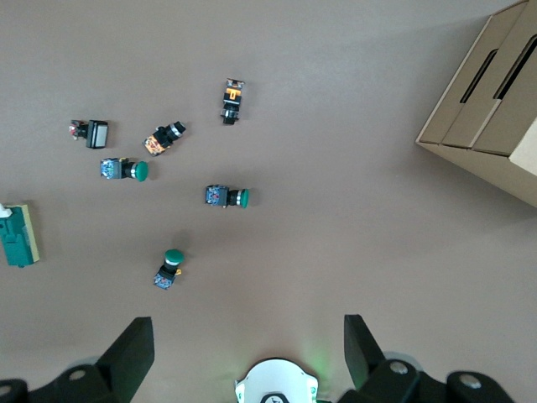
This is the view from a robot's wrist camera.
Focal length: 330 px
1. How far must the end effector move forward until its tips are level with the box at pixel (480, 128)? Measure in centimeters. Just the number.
29.0
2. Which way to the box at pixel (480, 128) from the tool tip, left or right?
right
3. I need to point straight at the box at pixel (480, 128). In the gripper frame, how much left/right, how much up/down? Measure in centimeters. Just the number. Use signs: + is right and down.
30.1, -12.9
